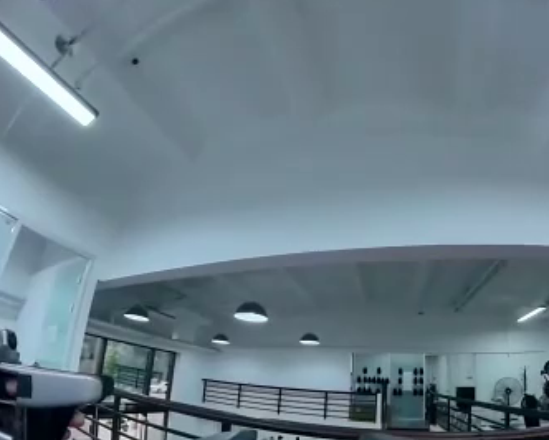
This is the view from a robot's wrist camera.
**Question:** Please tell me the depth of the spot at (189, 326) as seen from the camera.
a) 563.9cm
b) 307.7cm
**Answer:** a

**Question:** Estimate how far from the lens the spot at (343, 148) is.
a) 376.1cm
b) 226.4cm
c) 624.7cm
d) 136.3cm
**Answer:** b

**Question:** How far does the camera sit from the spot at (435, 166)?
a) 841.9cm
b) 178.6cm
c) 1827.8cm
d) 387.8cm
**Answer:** b

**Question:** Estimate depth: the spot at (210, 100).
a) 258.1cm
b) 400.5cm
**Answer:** a

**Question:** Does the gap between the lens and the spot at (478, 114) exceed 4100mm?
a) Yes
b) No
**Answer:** b

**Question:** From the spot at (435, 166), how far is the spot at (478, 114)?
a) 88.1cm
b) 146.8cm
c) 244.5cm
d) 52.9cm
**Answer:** a

